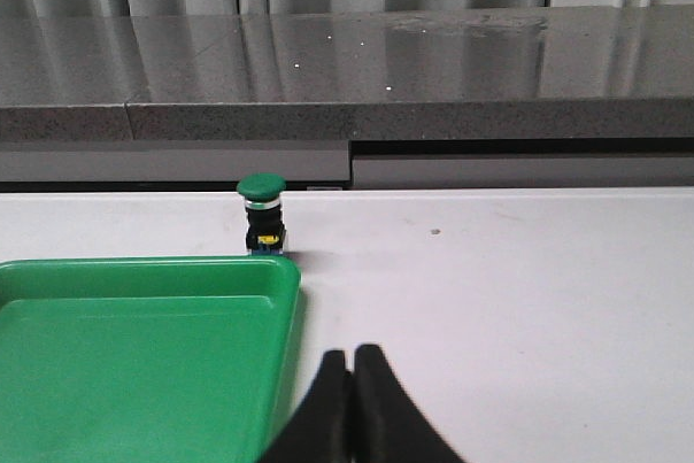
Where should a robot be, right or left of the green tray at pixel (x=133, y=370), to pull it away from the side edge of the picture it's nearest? right
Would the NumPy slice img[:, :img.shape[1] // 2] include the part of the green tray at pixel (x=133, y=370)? yes
